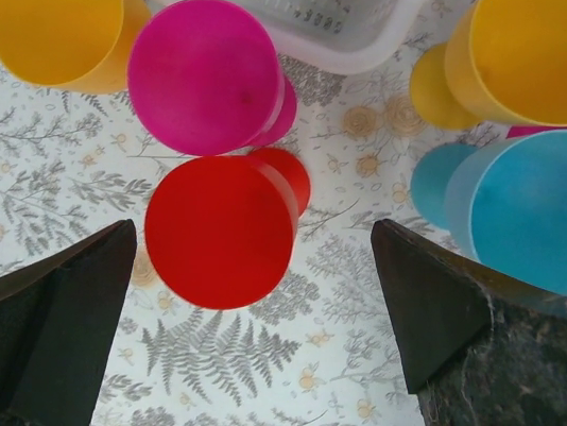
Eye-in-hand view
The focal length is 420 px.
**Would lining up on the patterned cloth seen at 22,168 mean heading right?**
nope

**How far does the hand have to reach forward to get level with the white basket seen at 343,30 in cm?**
Around 24.3 cm forward.

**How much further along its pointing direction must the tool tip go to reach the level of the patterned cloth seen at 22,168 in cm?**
The patterned cloth seen at 22,168: 19.6 cm.

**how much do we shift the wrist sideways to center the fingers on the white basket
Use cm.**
It's 7.4 cm right.

